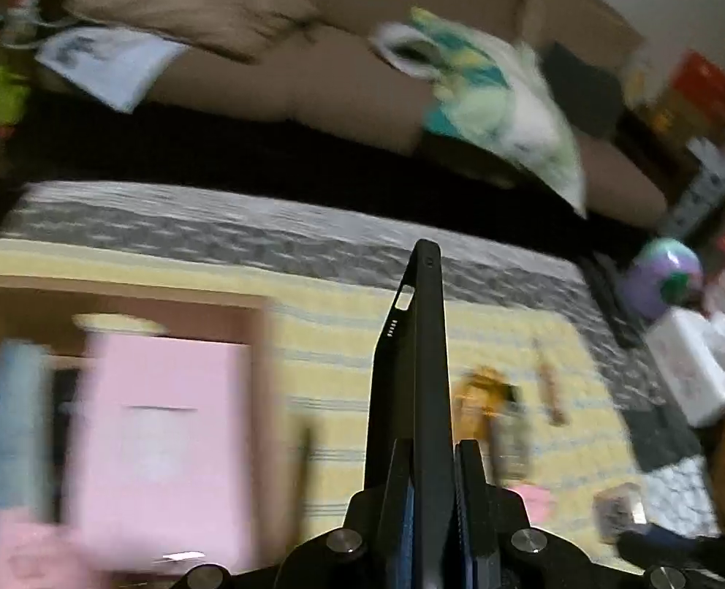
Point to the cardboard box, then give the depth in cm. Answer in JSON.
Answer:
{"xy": [263, 335], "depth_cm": 29.5}

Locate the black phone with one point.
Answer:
(413, 394)

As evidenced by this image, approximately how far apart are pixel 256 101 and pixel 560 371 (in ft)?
2.54

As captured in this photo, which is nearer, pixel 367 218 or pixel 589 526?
pixel 589 526

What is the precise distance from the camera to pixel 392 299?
49.3 centimetres

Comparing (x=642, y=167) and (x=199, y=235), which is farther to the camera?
(x=642, y=167)

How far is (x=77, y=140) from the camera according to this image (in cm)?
82.9

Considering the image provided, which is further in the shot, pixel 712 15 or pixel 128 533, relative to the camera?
pixel 712 15

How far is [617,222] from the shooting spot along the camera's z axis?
121.8 centimetres

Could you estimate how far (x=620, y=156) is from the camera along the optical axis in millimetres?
1355

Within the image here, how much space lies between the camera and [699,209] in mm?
1644

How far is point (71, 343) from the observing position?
29.9 centimetres

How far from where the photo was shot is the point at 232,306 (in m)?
0.30

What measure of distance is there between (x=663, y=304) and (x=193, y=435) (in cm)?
71.7

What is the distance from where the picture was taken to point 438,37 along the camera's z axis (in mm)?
1150

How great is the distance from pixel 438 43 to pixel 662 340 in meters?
0.98

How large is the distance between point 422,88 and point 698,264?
73.6 centimetres

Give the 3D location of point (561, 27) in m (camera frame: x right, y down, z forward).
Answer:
(0.636, -0.947, 1.250)

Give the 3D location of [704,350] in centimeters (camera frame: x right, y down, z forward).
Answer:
(47.5, 6.9, 49.6)
